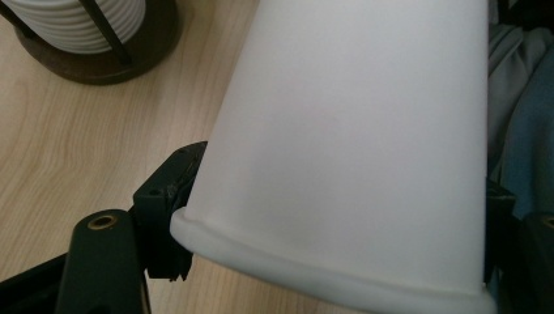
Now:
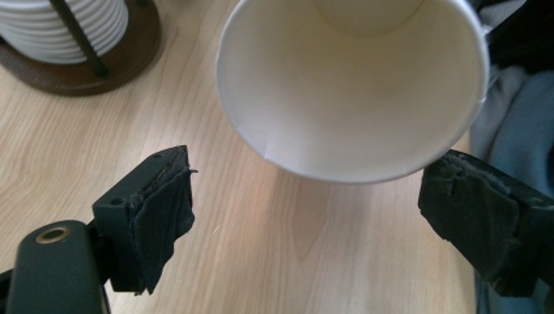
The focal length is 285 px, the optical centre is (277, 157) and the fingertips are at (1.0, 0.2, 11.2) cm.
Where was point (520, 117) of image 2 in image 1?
[543, 84]
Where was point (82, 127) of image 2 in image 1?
[114, 114]
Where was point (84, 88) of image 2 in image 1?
[111, 76]
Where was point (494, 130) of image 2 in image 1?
[514, 98]
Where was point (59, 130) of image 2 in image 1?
[93, 117]
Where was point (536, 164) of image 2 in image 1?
[552, 135]
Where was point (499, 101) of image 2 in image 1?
[522, 67]
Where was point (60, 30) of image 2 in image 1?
[87, 23]
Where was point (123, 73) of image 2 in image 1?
[146, 60]
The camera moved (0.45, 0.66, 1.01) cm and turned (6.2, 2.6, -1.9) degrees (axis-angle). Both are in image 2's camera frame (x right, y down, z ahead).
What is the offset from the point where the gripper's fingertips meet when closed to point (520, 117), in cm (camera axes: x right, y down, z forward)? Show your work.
Same point in image 1: (543, 84)
Lens distortion: small
With the camera's turn undone = (543, 84) rotated by (-6.2, -2.6, 1.9) degrees = (517, 126)
Shift in y = 126 - 117 = 9 px, too small to triangulate
Depth by eye ≈ 21.9 cm
Right of the camera ≈ 19.0 cm
Down from the camera ≈ -3.1 cm
Offset = (right, down, depth) - fingertips = (19.0, -3.1, 21.9) - (1.0, 0.2, 11.2) = (18.0, -3.3, 10.7) cm
Is that point where the fingertips would close? no
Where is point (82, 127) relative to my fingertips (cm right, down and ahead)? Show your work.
Same point in image 1: (114, 114)
Lens distortion: small
With the camera's turn undone = (114, 114) rotated by (-6.2, -2.6, 1.9) degrees = (99, 139)
Shift in x = 99 - 82 = 17 px
Pixels from centre = 99 - 277 = -178 px
Depth = (focal length · move right - pixels from centre · move ahead) / shift = (285 · 0.45 - (-178) · 1.01) / 17 = (128.25 - (-179.78)) / 17 = 308.03 / 17 = 18.1 cm
Right of the camera = (x - centre x) · depth / focal length = (82 - 277) · 18.1 / 285 = -12.4 cm
Down from the camera = (y - centre y) · depth / focal length = (127 - 157) · 18.1 / 285 = -1.9 cm
Offset = (right, down, depth) - fingertips = (-12.4, -1.9, 18.1) - (1.0, 0.2, 11.2) = (-13.4, -2.1, 6.9) cm
Is that point where the fingertips would close? no
